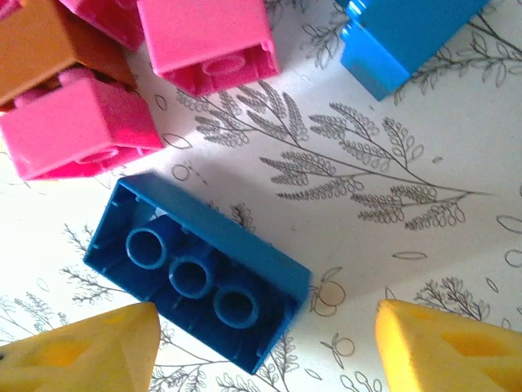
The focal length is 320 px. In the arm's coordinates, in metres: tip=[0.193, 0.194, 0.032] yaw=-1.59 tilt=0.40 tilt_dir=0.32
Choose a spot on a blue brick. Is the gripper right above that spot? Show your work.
Blue brick: at (225, 286)
Spot straight below the gripper: (270, 306)
Gap right in the picture ≈ -0.012 m
Gap up in the picture ≈ 0.009 m
Picture right, in the arm's axes = (cos(yaw), sin(yaw)) = (cos(-1.59), sin(-1.59)) = (-0.019, -1.000)
Picture up, in the arm's axes = (-sin(yaw), cos(yaw)) = (1.000, -0.019)
Move = gap right × picture right + gap up × picture up = -0.012 × (-0.019, -1.000) + 0.009 × (1.000, -0.019) = (0.009, 0.012) m
New position = tip + move = (0.193, 0.194) + (0.009, 0.012) = (0.202, 0.206) m
Length of the move = √(0.009² + 0.012²) = 0.015 m
Lined up (within 0.02 m)? 0.015 < 0.02, so yes
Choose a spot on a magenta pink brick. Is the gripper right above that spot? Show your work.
Magenta pink brick: at (209, 45)
Spot straight below the gripper: (270, 306)
Gap right in the picture ≈ -0.012 m
Gap up in the picture ≈ 0.075 m
Picture right, in the arm's axes = (cos(yaw), sin(yaw)) = (cos(-1.59), sin(-1.59)) = (-0.019, -1.000)
Picture up, in the arm's axes = (-sin(yaw), cos(yaw)) = (1.000, -0.019)
Move = gap right × picture right + gap up × picture up = -0.012 × (-0.019, -1.000) + 0.075 × (1.000, -0.019) = (0.075, 0.011) m
New position = tip + move = (0.193, 0.194) + (0.075, 0.011) = (0.268, 0.205) m
Length of the move = √(0.075² + 0.011²) = 0.076 m
Lined up (within 0.02 m)? 0.076 ≥ 0.02, so no
